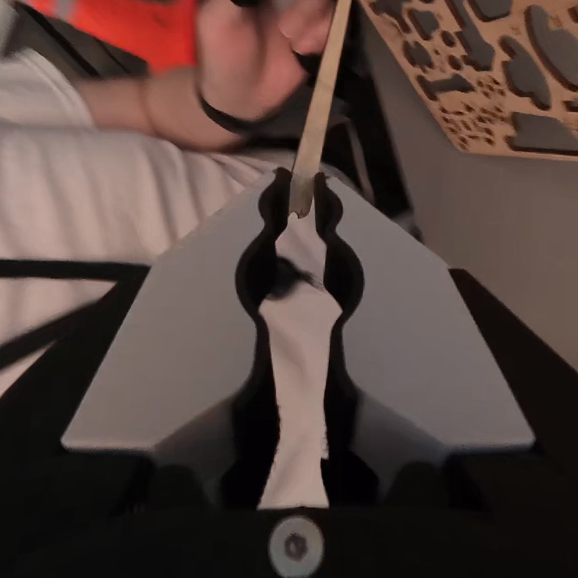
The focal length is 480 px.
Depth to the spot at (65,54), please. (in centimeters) around 192.2 cm
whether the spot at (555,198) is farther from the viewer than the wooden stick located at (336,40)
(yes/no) yes
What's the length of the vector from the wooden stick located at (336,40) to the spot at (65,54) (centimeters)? around 221.4 cm
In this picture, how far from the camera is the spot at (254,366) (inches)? around 3.1 in
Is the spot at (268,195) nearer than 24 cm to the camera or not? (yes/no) yes
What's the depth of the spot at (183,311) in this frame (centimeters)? around 8.7 cm
